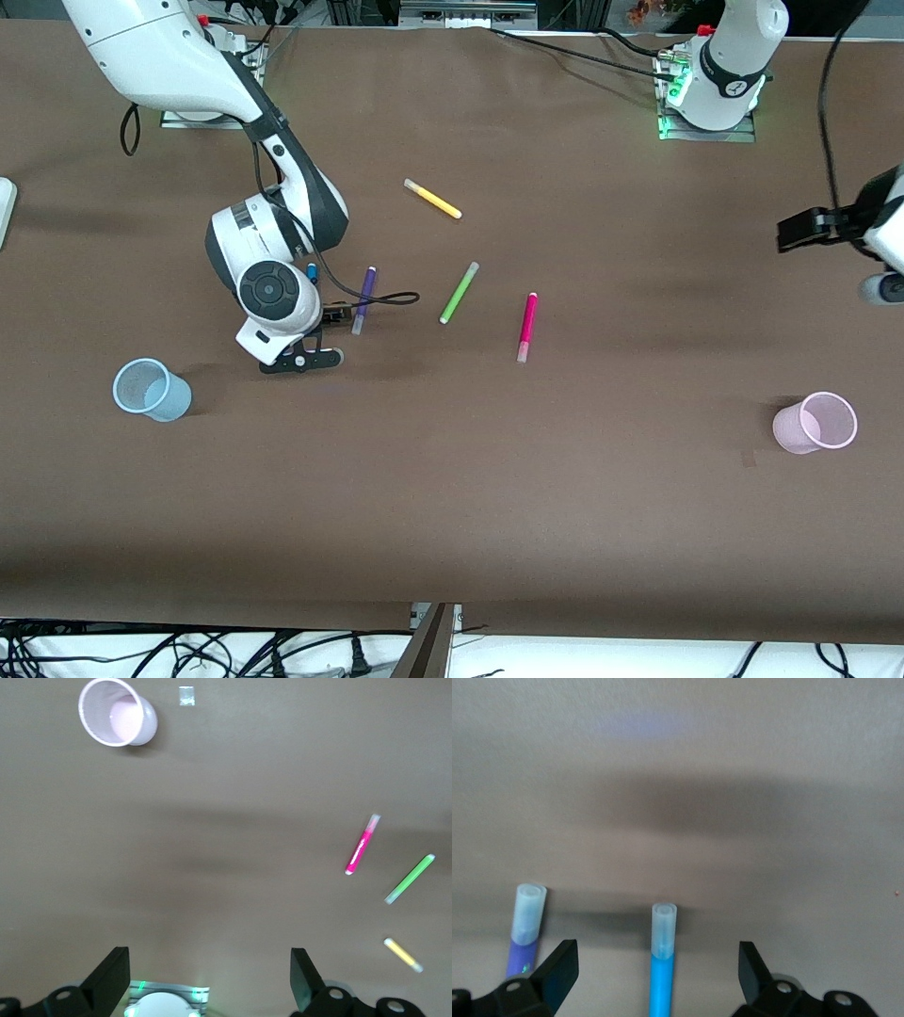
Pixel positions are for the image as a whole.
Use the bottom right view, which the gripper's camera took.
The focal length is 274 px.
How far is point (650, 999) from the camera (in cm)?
19.8
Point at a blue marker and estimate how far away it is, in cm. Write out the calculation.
Position in the image: (662, 965)
Edges: (650, 959), (674, 960)
Size in pixels = sqrt((674 - 650)**2 + (960 - 959)**2) = 24 px
Physical size ~ 1.6 cm
Distance from the camera = focal length * physical size / size in pixels = 274 * 1.6 / 24 = 18.3 cm
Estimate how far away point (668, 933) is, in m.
0.176
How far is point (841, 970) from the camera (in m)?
0.211
